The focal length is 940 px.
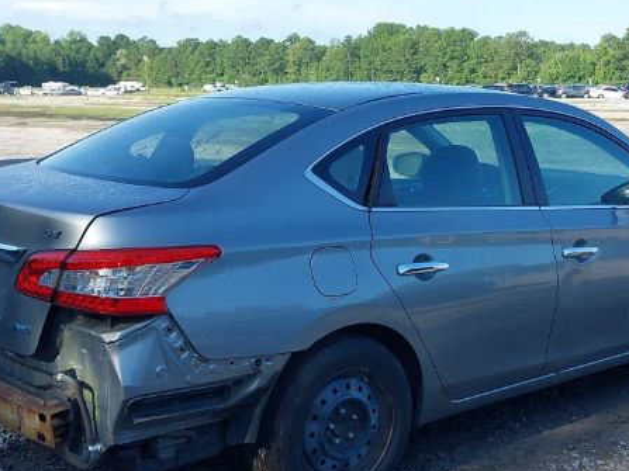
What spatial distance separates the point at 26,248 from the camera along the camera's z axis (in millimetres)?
3462

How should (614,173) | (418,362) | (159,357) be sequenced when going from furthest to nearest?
(614,173) → (418,362) → (159,357)

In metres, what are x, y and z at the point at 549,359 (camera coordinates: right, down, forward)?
(1.17, 0.61, 4.57)

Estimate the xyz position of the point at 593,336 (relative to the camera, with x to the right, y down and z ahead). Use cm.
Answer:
(144, 52, 476)

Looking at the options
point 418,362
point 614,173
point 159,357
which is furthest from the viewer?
point 614,173

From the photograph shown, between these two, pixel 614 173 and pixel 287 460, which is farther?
pixel 614 173

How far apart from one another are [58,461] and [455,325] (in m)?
1.97

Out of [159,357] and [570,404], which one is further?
[570,404]

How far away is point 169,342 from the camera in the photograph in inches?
128

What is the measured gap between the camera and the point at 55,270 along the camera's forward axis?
334 cm

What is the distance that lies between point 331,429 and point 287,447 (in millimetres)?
273

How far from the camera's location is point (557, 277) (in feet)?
14.7

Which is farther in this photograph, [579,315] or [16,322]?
[579,315]

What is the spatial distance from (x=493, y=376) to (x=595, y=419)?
0.97 metres

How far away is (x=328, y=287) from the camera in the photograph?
11.9ft

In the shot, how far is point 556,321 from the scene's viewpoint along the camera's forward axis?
4515mm

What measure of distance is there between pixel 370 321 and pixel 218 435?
0.74 m

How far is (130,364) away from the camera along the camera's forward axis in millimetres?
3210

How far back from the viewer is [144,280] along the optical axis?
325 cm

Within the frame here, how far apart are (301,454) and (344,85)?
199cm

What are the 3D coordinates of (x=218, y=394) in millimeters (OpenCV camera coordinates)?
(-347, 580, 3417)

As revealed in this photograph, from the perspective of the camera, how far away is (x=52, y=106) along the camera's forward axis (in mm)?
68286

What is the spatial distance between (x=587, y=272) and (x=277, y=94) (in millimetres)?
1752
